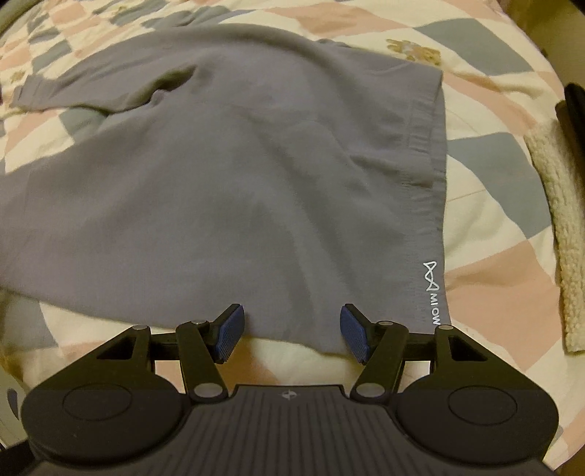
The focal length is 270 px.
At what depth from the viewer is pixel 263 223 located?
18.5 cm

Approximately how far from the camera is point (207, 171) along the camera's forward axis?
0.640ft

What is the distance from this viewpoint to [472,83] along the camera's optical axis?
10.56 inches

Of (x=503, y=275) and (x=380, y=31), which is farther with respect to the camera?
(x=380, y=31)

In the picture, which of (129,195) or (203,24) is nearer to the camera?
(129,195)

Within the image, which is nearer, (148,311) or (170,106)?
(148,311)

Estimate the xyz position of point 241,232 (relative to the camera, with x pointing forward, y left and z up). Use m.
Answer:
(0.181, 0.033, 0.011)

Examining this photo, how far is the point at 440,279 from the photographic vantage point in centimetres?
18.5

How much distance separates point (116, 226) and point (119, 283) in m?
0.046

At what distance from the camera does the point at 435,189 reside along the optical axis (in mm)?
206

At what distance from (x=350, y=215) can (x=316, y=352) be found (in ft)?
0.323

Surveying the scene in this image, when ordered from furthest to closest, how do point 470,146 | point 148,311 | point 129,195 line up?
point 470,146 > point 129,195 > point 148,311

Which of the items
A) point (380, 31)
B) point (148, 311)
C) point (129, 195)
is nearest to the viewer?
point (148, 311)

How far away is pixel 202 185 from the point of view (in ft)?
0.626

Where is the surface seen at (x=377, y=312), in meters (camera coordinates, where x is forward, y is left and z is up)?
(0.175, -0.058, -0.042)

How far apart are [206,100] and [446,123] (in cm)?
23.9

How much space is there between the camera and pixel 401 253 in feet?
0.624

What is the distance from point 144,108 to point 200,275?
0.647 ft

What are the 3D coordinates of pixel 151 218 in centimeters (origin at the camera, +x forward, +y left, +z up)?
(18.1, 10.2, 2.3)

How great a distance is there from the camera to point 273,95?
8.73 inches

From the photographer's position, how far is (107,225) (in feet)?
0.589

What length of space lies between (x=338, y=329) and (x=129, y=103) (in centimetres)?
31.0

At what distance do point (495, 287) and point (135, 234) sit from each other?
0.302 metres
